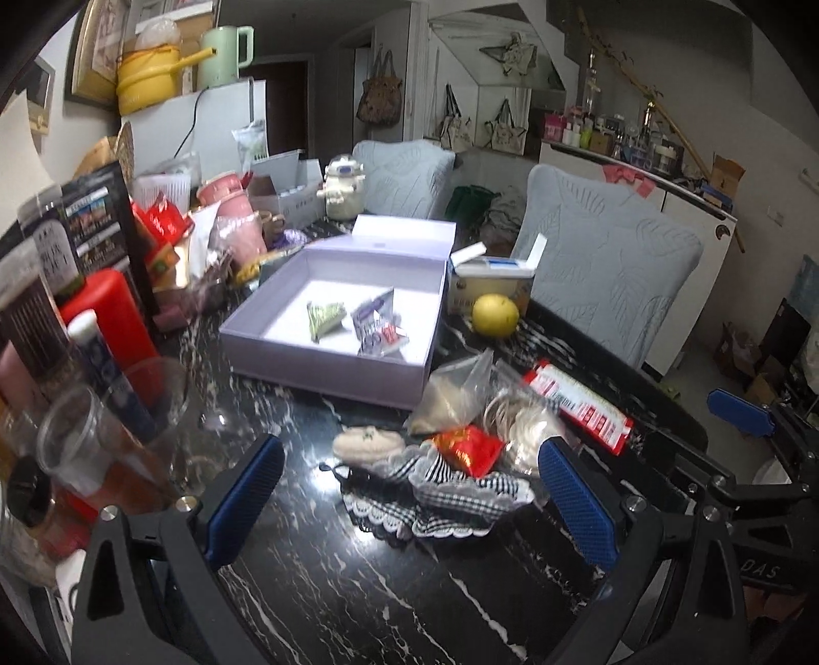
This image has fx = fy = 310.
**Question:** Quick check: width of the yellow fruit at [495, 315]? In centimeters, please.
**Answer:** Approximately 5.8 centimeters.

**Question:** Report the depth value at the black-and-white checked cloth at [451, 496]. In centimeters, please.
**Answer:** About 17.7 centimeters.

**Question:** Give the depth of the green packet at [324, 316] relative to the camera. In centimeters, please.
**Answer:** The green packet at [324, 316] sits about 37.5 centimeters away.

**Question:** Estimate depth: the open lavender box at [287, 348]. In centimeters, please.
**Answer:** Close to 28.0 centimeters.

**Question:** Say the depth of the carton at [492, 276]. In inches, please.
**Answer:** 15.4 inches from the camera.

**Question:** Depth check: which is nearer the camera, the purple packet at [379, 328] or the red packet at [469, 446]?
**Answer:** The red packet, I think.

